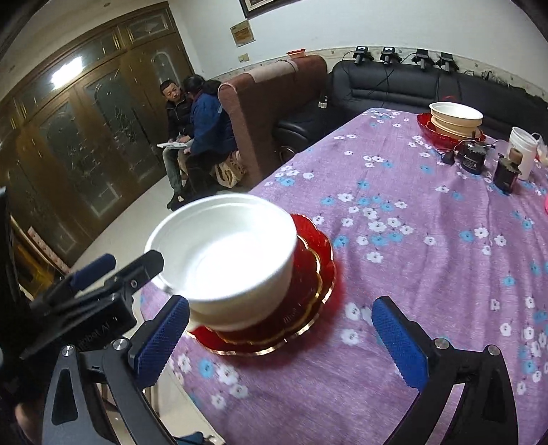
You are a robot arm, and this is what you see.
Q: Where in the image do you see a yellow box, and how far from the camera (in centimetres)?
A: This image doesn't seem to have a yellow box in it.
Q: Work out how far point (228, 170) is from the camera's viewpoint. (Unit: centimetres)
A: 173.4 centimeters.
